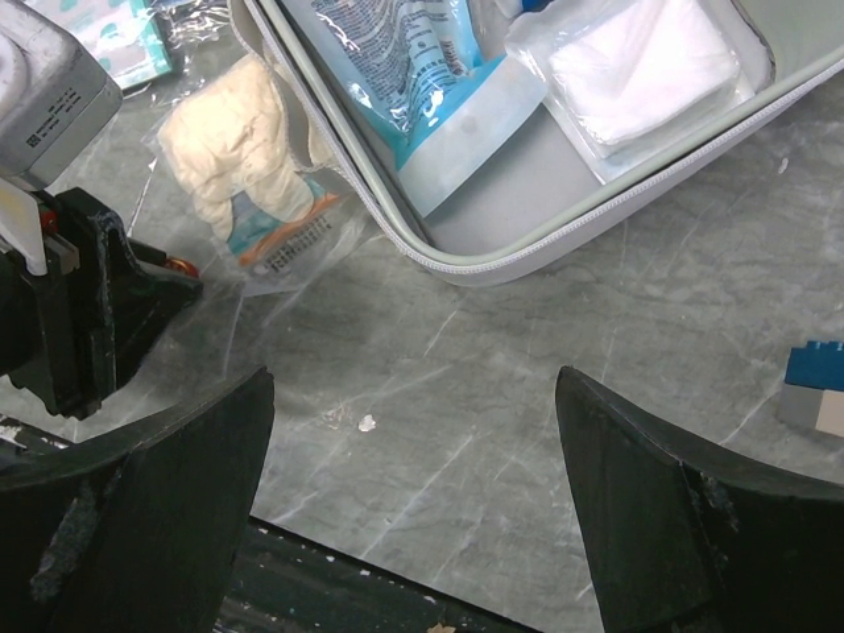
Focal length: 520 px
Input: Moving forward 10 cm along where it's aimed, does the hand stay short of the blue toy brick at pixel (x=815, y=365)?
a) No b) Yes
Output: a)
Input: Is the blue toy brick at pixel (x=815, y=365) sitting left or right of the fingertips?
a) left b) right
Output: b)
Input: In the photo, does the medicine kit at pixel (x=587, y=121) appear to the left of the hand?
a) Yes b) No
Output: b)
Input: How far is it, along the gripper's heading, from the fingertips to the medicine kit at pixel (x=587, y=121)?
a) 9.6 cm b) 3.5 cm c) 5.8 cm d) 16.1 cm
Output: d)
